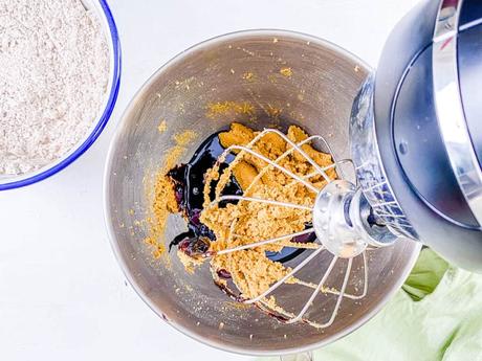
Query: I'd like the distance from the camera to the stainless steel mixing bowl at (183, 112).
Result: 75.4cm
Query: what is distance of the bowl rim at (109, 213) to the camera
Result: 70.6cm
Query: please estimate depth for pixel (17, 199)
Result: 78.5cm
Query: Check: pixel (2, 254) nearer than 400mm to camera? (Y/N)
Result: N
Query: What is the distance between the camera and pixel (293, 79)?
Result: 74.4cm
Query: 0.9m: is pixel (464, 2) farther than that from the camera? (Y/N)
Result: N
